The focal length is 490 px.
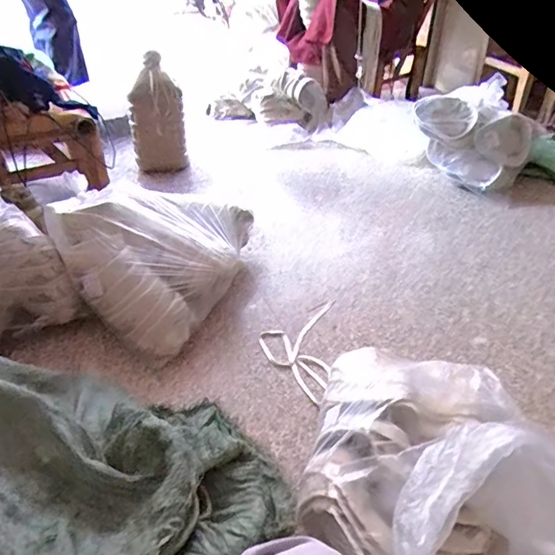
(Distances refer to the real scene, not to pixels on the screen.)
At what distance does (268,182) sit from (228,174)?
0.539 ft

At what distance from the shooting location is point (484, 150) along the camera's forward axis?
165.8 centimetres

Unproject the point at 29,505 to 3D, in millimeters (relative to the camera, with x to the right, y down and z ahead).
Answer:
(-380, 349, 753)

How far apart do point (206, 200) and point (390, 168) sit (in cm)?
88.0

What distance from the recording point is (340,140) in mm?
2041

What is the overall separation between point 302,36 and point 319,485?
203.8 centimetres

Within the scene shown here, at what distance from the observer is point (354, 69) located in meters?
2.228

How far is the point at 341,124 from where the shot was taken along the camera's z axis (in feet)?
6.841

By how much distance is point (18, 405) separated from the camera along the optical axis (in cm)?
81.4

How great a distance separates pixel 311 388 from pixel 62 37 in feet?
7.362

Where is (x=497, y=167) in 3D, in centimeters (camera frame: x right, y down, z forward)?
(73.6, -36.8, 164.4)

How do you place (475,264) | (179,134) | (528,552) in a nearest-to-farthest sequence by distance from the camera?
(528,552)
(475,264)
(179,134)

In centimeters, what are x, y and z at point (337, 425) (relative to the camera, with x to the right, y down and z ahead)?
(9.9, 24.5, 81.4)

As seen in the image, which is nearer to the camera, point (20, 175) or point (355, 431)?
point (355, 431)

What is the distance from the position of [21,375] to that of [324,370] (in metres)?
0.612

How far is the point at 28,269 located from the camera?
3.457ft

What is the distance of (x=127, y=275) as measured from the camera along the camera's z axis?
1.066 meters

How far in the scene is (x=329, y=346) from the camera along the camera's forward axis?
1.155 m

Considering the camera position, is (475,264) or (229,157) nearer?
(475,264)

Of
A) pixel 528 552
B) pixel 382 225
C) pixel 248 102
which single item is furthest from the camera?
pixel 248 102

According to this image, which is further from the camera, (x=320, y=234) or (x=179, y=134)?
(x=179, y=134)

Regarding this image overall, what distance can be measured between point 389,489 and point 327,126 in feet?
5.608

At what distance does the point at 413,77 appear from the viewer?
2.478m
